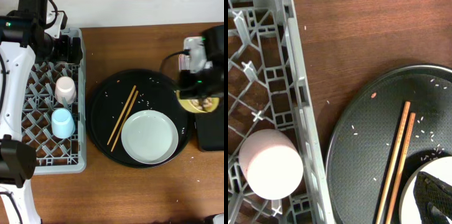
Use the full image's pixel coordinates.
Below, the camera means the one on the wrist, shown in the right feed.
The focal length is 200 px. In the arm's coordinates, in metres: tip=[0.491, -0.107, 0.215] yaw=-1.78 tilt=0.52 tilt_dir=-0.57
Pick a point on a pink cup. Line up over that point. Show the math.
Pink cup: pixel (271, 163)
Where the gripper would land: (292, 146)
Gap right in the picture: about -0.022 m
Gap up in the picture: about -0.016 m
Picture right, in the arm's axes = (cos(yaw), sin(yaw)) = (cos(-1.78), sin(-1.78)) = (-0.208, -0.978)
Picture up, in the arm's axes = (-sin(yaw), cos(yaw)) = (0.978, -0.208)
Move = gap right * picture right + gap up * picture up = -0.022 * (-0.208, -0.978) + (-0.016) * (0.978, -0.208) = (-0.011, 0.025) m
Goal = tip + move = (0.491, -0.107) + (-0.011, 0.025) = (0.480, -0.082) m
Distance to move = sqrt((-0.011)^2 + 0.025^2) = 0.027 m
Lined up before moving (within 0.02 m)? 0.027 >= 0.02, so no
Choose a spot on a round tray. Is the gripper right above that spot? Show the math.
Round tray: pixel (367, 143)
Where the gripper would land: (292, 146)
Gap right in the picture: about 0.131 m
Gap up in the picture: about -0.010 m
Picture right, in the arm's axes = (cos(yaw), sin(yaw)) = (cos(-1.78), sin(-1.78)) = (-0.208, -0.978)
Picture up, in the arm's axes = (-sin(yaw), cos(yaw)) = (0.978, -0.208)
Move = gap right * picture right + gap up * picture up = 0.131 * (-0.208, -0.978) + (-0.010) * (0.978, -0.208) = (-0.037, -0.126) m
Goal = tip + move = (0.491, -0.107) + (-0.037, -0.126) = (0.454, -0.233) m
Distance to move = sqrt((-0.037)^2 + (-0.126)^2) = 0.131 m
Lined up (within 0.02 m)? 0.131 >= 0.02, so no
